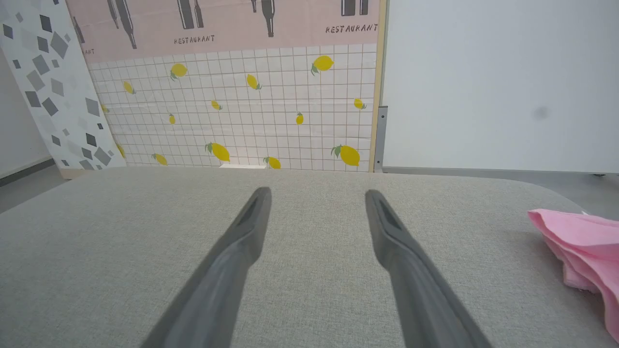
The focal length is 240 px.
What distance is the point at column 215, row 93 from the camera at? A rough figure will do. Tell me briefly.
It's about 39 inches away.
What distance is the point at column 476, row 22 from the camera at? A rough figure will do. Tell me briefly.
It's about 34 inches away.
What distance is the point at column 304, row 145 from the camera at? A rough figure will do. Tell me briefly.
It's about 40 inches away.
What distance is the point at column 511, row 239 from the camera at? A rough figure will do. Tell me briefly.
It's about 12 inches away.
